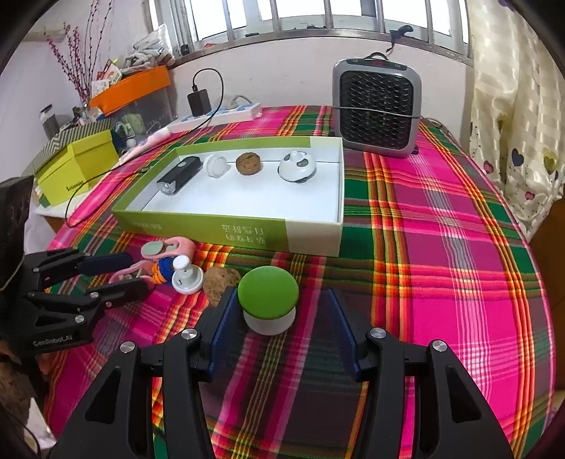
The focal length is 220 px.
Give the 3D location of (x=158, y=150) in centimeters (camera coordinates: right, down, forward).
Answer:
(-27.5, -19.4, 40.3)

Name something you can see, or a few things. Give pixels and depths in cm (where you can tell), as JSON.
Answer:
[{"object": "grey fan heater", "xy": [376, 109], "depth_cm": 21.5}, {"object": "yellow-green box", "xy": [78, 166]}, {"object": "power strip", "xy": [219, 115], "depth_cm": 42.9}, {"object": "black torch", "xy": [177, 177], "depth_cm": 24.5}, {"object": "green-and-white shallow box", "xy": [212, 230], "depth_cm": 16.8}]

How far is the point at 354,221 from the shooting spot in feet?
0.604

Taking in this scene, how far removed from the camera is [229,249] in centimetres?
17.7

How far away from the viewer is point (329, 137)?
0.230m

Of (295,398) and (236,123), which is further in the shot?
(236,123)

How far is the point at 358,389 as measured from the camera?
0.096 meters

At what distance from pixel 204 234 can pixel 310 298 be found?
0.327ft

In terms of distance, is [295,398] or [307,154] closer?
[295,398]

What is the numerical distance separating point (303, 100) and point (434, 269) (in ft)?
1.840

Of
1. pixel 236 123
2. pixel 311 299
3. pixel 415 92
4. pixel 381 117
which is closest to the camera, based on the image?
pixel 311 299

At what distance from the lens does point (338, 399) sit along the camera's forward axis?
9.4 centimetres

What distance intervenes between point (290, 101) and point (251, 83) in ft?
0.415

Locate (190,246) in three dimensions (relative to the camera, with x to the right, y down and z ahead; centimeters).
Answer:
(-7.5, 0.8, 17.0)

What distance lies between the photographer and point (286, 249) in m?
0.164

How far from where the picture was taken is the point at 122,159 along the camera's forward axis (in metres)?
0.398

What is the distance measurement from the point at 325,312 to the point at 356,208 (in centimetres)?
10.7

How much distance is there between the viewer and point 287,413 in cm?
9.2
